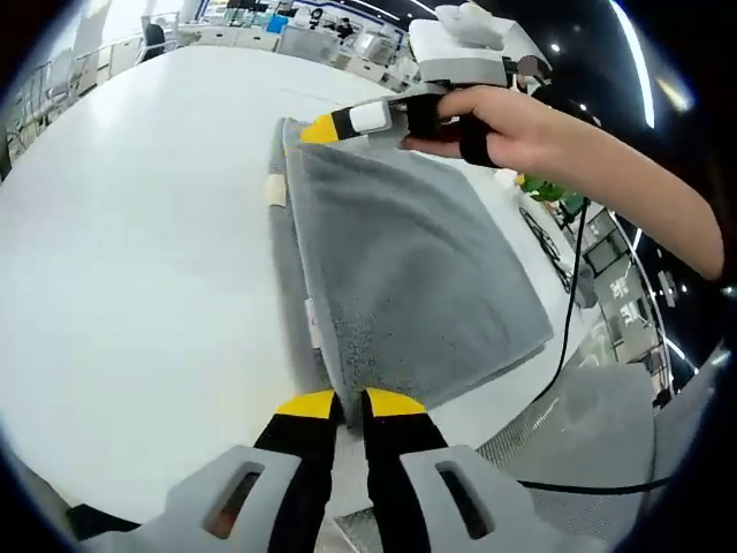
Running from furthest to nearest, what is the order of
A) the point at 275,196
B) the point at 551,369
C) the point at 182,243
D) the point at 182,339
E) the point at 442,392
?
the point at 551,369
the point at 275,196
the point at 442,392
the point at 182,243
the point at 182,339

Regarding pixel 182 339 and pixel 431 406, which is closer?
pixel 182 339

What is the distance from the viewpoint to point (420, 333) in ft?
0.539

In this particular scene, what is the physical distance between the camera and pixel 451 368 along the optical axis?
0.162 metres

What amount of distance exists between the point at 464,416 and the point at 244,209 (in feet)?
0.757

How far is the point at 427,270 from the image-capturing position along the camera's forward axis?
0.660ft

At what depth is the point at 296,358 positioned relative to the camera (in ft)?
0.416

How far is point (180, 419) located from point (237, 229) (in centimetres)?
12.7

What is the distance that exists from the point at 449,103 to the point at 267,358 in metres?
0.204

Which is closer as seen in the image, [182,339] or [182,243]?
[182,339]

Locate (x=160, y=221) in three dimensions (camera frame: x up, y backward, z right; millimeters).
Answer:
(42, -124, -143)

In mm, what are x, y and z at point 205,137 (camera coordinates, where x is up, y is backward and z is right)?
(154, -187, -169)

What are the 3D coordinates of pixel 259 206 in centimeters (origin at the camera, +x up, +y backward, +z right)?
(5.8, -17.1, -8.1)

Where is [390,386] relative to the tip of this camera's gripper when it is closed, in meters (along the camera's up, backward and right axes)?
(-0.011, -0.009, 0.018)

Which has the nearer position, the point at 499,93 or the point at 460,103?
the point at 499,93

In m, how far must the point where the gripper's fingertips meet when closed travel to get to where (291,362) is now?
0.037

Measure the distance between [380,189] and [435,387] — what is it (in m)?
0.183

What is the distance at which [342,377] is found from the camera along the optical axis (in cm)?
12.6

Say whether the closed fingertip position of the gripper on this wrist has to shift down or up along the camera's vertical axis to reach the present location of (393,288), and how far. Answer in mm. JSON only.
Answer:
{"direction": "up", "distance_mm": 45}

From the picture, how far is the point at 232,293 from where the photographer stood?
0.128 metres

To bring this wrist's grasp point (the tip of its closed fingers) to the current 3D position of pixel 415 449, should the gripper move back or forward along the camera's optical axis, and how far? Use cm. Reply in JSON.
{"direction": "back", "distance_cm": 6.1}

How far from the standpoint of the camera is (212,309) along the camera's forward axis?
4.64 inches

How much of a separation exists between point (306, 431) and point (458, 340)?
0.466 ft

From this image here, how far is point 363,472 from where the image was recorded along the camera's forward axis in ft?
0.353

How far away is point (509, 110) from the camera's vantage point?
105 mm

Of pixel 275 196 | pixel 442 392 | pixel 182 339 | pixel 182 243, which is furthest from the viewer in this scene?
pixel 275 196
